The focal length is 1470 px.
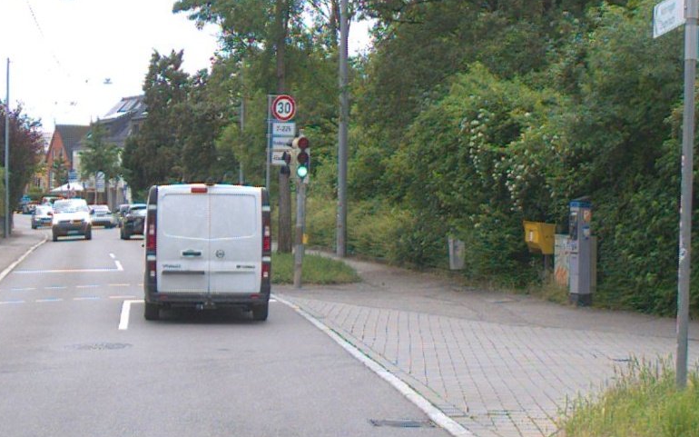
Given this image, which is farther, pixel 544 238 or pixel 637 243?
pixel 544 238

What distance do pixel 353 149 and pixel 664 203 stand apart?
27504 millimetres

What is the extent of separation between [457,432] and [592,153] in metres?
17.5

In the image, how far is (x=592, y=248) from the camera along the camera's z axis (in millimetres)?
26657

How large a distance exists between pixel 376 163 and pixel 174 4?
1180 cm

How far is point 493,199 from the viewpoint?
30354 millimetres

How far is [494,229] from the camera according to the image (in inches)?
1184

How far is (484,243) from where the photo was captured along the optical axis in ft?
98.9

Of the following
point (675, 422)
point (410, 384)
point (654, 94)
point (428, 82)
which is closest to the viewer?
point (675, 422)

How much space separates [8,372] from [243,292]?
578cm

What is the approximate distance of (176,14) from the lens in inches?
1434

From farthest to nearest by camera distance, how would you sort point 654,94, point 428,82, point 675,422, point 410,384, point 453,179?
point 428,82 → point 453,179 → point 654,94 → point 410,384 → point 675,422

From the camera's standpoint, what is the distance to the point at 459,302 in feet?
89.1

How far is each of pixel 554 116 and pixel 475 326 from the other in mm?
4989

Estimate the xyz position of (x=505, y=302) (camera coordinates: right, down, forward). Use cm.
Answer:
(284, 148, 2704)

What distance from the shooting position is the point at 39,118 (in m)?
74.5

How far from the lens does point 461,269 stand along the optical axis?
108ft

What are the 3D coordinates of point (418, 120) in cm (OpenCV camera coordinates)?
(150, -204, 3192)

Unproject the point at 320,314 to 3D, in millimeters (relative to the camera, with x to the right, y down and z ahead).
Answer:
(-448, 1442, 23103)

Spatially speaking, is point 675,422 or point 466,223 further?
point 466,223

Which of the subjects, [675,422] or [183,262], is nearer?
[675,422]

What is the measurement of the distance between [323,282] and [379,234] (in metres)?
9.12

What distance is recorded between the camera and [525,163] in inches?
1125
